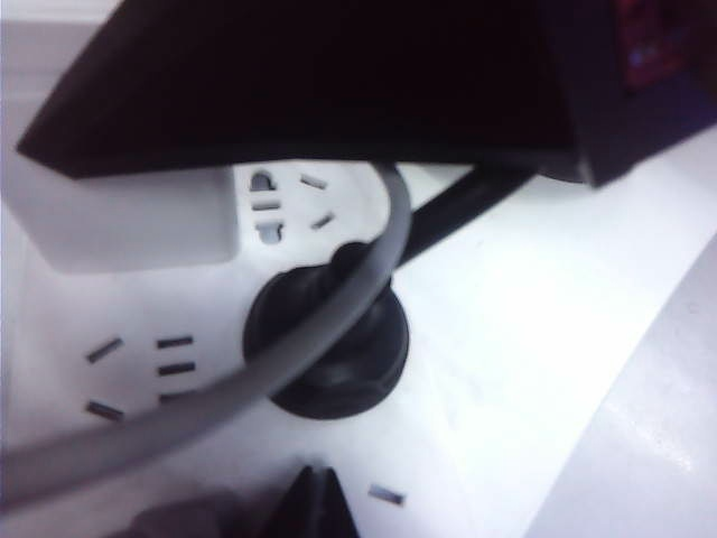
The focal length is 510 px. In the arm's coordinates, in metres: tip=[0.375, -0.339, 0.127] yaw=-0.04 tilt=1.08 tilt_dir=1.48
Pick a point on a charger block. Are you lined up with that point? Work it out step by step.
Charger block: pixel (128, 220)
Going straight down, the gripper lands at: (316, 487)
Offset right in the picture: about -0.043 m
Offset up in the picture: about 0.045 m
Picture right, in the arm's axes = (cos(yaw), sin(yaw)) = (cos(-0.04), sin(-0.04)) = (0.999, -0.040)
Picture up, in the arm's axes = (-sin(yaw), cos(yaw)) = (0.040, 0.999)
Move = offset right * picture right + offset up * picture up = -0.043 * (0.999, -0.040) + 0.045 * (0.040, 0.999) = (-0.041, 0.047) m
Target = tip + move = (0.375, -0.339) + (-0.041, 0.047) = (0.334, -0.292) m
Distance to move = sqrt((-0.041)^2 + 0.047^2) = 0.062 m
Lined up (within 0.02 m)? 0.062 >= 0.02, so no
